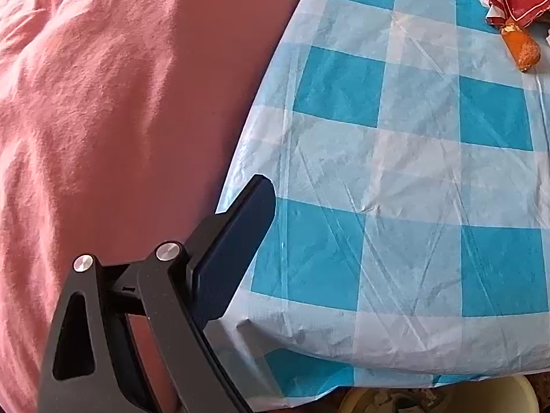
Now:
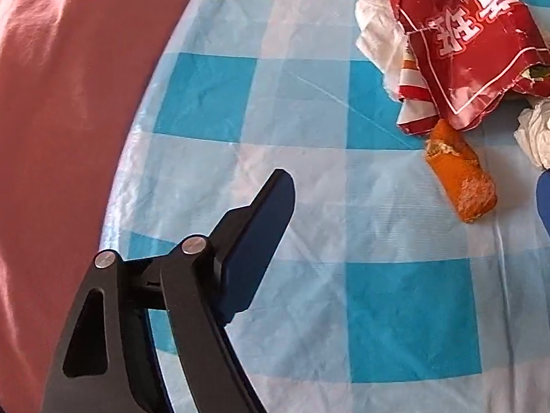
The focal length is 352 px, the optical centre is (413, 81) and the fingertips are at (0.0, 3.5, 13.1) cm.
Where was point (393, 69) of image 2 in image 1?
out of view
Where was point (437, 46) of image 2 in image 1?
out of view
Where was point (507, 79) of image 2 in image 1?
[545, 5]
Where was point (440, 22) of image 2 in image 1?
out of view
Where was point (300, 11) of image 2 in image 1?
out of view
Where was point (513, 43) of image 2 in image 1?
out of view
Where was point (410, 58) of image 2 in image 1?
out of view
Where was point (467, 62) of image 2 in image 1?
out of view
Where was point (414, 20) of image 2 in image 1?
out of view
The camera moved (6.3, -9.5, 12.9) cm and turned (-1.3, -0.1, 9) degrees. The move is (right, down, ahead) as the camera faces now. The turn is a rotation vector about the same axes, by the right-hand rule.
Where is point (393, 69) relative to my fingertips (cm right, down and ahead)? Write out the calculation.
Same point in image 1: out of view, so can't triangulate
Estimated depth: about 18.4 cm
Right of the camera = (x - centre x) * depth / focal length = (393 - 413) * 18.4 / 352 = -1.0 cm
Down from the camera = (y - centre y) * depth / focal length = (69 - 81) * 18.4 / 352 = -0.6 cm
Offset = (right, down, depth) - fingertips = (-1.0, -0.6, 18.4) - (0.0, 3.5, 13.1) = (-1.0, -4.1, 5.3) cm
If I closed now, would that point be between the fingertips? no
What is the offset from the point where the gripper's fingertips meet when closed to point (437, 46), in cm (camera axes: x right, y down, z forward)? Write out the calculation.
Same point in image 1: out of view, so can't triangulate
Estimated depth: about 19.4 cm
Right of the camera = (x - centre x) * depth / focal length = (437 - 413) * 19.4 / 352 = 1.3 cm
Down from the camera = (y - centre y) * depth / focal length = (46 - 81) * 19.4 / 352 = -1.9 cm
Offset = (right, down, depth) - fingertips = (1.3, -1.9, 19.4) - (0.0, 3.5, 13.1) = (1.3, -5.4, 6.3) cm
If I closed now, would that point be between the fingertips? no
